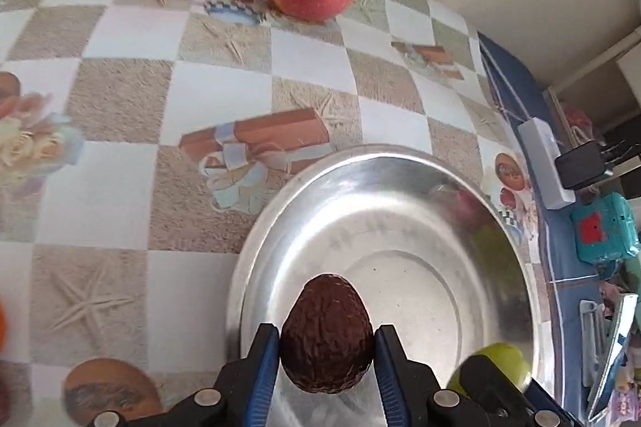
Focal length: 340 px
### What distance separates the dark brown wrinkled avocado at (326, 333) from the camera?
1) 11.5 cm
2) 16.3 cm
1

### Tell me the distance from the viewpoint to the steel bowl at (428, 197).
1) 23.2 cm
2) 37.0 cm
1

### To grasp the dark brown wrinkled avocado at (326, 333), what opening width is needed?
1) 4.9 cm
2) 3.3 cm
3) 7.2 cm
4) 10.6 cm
2

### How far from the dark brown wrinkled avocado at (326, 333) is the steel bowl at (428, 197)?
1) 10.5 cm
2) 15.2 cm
2

